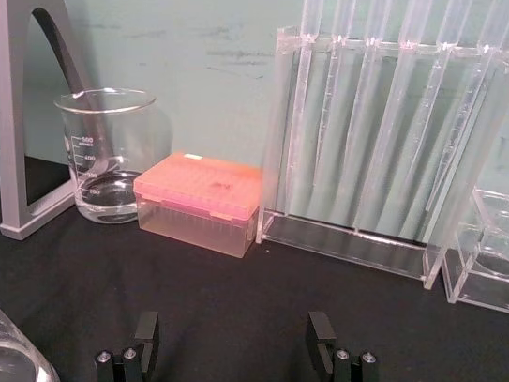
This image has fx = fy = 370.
### need width of the pink box
(1) 12cm
(2) 8cm
(3) 3cm
(4) 5cm
1

### Depth to the pink box, please.
(1) 33cm
(2) 64cm
1

